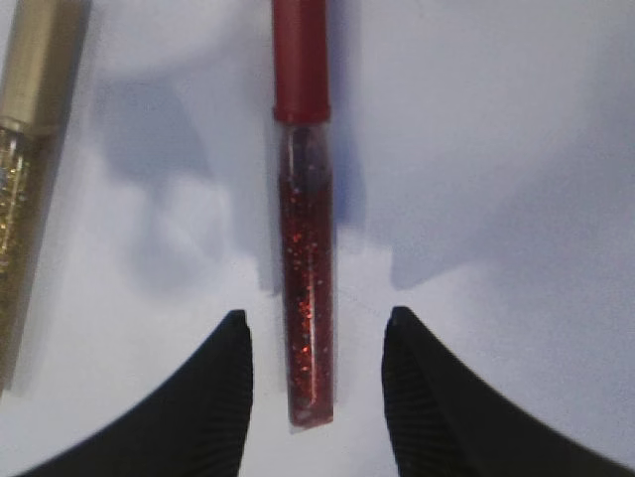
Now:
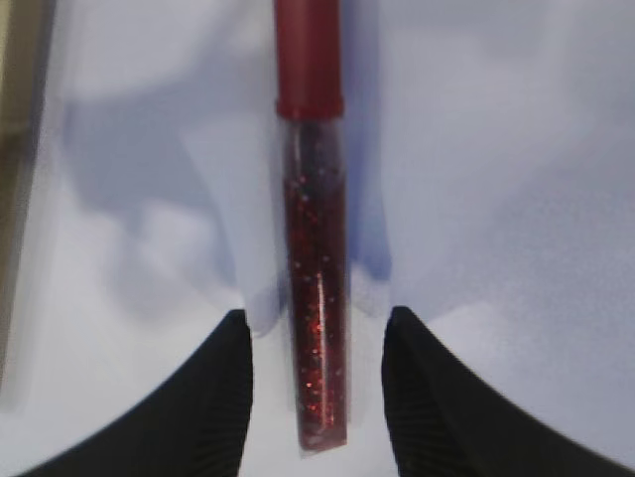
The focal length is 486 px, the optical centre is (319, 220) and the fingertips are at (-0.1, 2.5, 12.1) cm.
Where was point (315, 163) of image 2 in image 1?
[305, 161]
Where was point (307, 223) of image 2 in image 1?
[298, 212]
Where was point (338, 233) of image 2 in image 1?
[326, 221]
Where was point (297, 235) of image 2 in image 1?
[289, 223]
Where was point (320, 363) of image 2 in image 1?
[309, 341]
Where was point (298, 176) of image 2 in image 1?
[291, 172]
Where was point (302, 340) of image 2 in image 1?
[293, 320]
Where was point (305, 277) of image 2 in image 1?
[296, 262]
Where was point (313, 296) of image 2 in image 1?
[303, 279]
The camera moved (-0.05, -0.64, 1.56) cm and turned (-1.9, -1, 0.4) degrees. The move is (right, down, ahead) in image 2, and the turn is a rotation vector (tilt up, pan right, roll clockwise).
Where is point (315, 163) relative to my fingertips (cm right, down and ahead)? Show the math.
Same point in image 1: (305, 161)
Lens distortion: small
Corrected for the turn = (305, 161) rotated by (1.9, 1, -0.4) degrees = (313, 145)
Shift in y = 145 - 163 = -18 px
Pixels from centre = 145 - 220 = -75 px
Depth = (focal length * move down - pixels from centre * move ahead) / shift = (486 * (-0.64) - (-75) * 1.56) / (-18) = (-311.04 - (-117)) / (-18) = -194.04 / (-18) = 10.8 cm
Right of the camera = (x - centre x) * depth / focal length = (315 - 319) * 10.8 / 486 = -0.1 cm
Down from the camera = (y - centre y) * depth / focal length = (163 - 220) * 10.8 / 486 = -1.3 cm
From the fingertips = (right, down, depth) - fingertips = (-0.1, -1.3, 10.8) - (-0.1, 2.5, 12.1) = (0.0, -3.8, -1.3) cm
Between the fingers? no
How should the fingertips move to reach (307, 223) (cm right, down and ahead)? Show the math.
Same point in image 1: (298, 212)
Lens distortion: small
Corrected for the turn = (298, 212) rotated by (1.9, 1, -0.4) degrees = (306, 196)
Shift in y = 196 - 223 = -27 px
Pixels from centre = 196 - 220 = -24 px
Depth = (focal length * move down - pixels from centre * move ahead) / shift = (486 * (-0.64) - (-24) * 1.56) / (-27) = (-311.04 - (-37.44)) / (-27) = -273.6 / (-27) = 10.1 cm
Right of the camera = (x - centre x) * depth / focal length = (307 - 319) * 10.1 / 486 = -0.2 cm
Down from the camera = (y - centre y) * depth / focal length = (223 - 220) * 10.1 / 486 = 0.1 cm
From the fingertips = (right, down, depth) - fingertips = (-0.2, 0.1, 10.1) - (-0.1, 2.5, 12.1) = (-0.1, -2.4, -2.0) cm
Between the fingers? no
